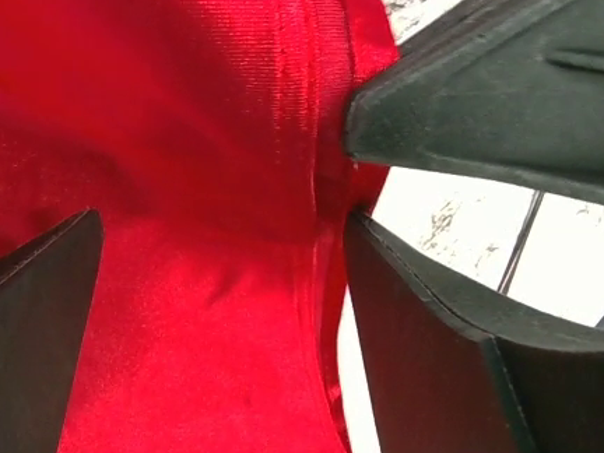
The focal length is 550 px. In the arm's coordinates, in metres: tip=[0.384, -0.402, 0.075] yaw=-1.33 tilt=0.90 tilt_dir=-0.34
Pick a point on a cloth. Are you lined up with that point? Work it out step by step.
Cloth: pixel (62, 16)
Where the gripper would land, going straight down: (156, 197)
Offset right in the image ≈ -0.029 m
Offset up in the image ≈ 0.057 m
Image right, in the arm's axes = (cos(yaw), sin(yaw)) = (cos(-1.33), sin(-1.33)) = (0.238, -0.971)
Image up, in the arm's axes = (-sin(yaw), cos(yaw)) = (0.971, 0.238)
Move = offset right * image right + offset up * image up = -0.029 * (0.238, -0.971) + 0.057 * (0.971, 0.238) = (0.048, 0.042) m
Goal = tip + move = (0.384, -0.402) + (0.048, 0.042) = (0.432, -0.360) m
Length of the move = sqrt(0.048^2 + 0.042^2) = 0.064 m
Lined up (within 0.02 m)? 0.064 >= 0.02, so no
